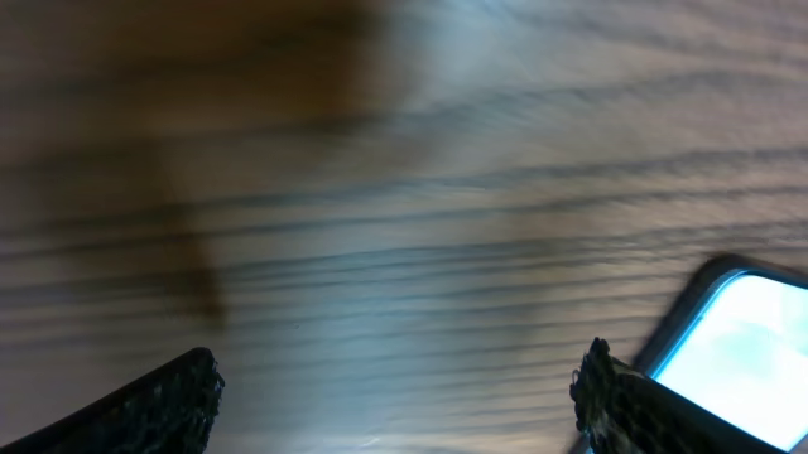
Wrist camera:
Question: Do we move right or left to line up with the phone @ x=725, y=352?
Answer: right

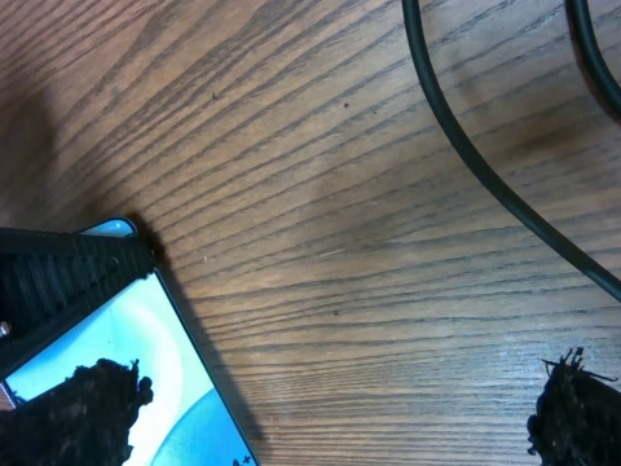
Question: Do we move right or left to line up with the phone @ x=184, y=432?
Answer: left

